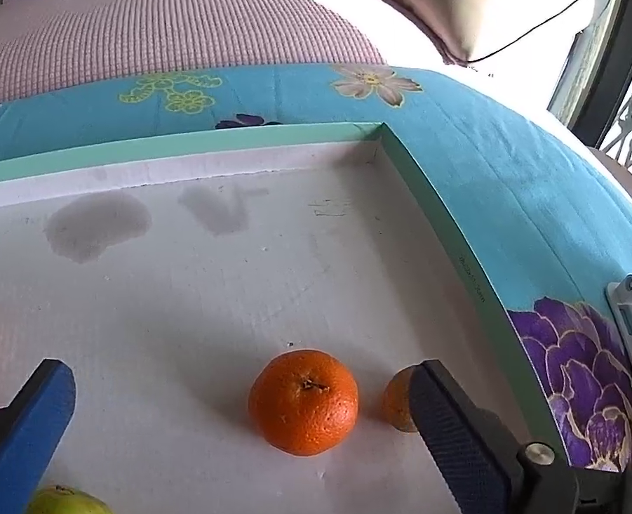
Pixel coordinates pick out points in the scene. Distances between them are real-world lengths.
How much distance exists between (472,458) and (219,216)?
18.2 cm

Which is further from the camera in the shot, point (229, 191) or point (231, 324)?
point (229, 191)

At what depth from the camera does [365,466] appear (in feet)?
0.508

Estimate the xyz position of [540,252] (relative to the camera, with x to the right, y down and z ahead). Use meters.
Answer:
(0.141, -0.002, 0.242)

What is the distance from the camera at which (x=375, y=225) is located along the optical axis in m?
0.239

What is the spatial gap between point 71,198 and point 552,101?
2.101 feet

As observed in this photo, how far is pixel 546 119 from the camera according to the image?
369mm

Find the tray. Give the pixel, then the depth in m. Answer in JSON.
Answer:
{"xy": [164, 159], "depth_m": 0.229}

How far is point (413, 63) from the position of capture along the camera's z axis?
1.481ft

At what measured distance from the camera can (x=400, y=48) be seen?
451mm

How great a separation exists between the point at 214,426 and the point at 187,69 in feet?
1.088

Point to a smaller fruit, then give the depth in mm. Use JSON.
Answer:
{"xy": [397, 399], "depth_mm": 156}

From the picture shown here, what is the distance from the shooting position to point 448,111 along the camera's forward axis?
340 millimetres

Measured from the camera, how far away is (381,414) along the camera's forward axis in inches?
6.68

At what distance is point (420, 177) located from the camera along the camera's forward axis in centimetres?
23.1

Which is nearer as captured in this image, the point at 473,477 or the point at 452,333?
the point at 473,477

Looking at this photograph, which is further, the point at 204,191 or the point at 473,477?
the point at 204,191

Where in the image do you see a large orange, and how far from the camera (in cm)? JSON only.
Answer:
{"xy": [302, 402], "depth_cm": 13.7}

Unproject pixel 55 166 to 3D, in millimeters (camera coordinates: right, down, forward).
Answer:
(-145, -51, 207)

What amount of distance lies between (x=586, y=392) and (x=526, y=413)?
5.6cm
